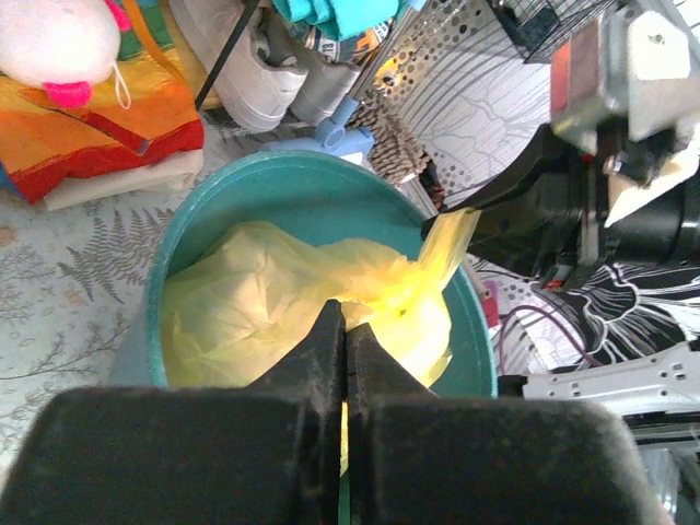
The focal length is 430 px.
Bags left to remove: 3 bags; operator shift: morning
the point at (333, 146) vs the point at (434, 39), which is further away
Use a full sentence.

From the camera's viewpoint, the farther of the point at (333, 146) and the point at (434, 39) is the point at (434, 39).

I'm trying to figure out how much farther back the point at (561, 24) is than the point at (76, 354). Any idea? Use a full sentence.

The additional distance from the camera to the point at (561, 24), beyond the point at (76, 354), is 21.2 cm.

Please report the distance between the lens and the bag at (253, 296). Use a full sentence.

The camera is separated from the bag at (253, 296) by 26.4 cm.

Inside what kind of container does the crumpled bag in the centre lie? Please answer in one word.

Bin

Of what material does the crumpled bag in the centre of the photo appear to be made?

Thin, translucent plastic

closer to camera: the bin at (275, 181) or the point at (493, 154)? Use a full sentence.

Out of the bin at (275, 181) and the point at (493, 154), closest to the camera is the bin at (275, 181).

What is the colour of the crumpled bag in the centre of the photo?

The crumpled bag is yellow.

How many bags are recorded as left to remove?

There are 3 bags left to remove.

